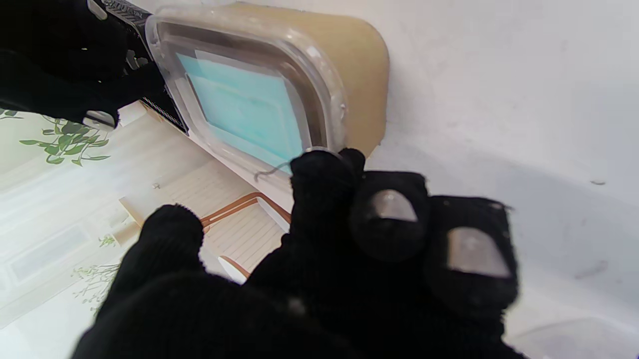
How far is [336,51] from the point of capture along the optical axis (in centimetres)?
12.9

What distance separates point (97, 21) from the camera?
7.11 inches

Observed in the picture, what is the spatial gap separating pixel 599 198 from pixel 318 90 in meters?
0.15

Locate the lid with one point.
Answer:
(245, 99)

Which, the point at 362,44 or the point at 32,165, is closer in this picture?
the point at 362,44

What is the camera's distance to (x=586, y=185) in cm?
13.5

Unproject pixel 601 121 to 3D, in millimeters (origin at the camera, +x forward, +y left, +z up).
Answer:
(116, -122, 24)

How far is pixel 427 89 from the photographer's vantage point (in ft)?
0.51

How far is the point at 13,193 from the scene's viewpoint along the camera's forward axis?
0.52 meters

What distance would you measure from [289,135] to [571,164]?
14.7 centimetres

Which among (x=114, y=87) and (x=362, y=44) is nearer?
(x=362, y=44)

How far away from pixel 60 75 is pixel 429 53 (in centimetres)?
22.8

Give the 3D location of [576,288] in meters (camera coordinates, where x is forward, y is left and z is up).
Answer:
(0.177, -0.170, -0.074)

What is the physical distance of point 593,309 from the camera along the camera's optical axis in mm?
179

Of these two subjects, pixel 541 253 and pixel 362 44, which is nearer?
pixel 362 44

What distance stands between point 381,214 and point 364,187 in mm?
11

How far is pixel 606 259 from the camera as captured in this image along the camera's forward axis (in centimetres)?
15.2

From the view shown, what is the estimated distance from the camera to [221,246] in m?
0.48
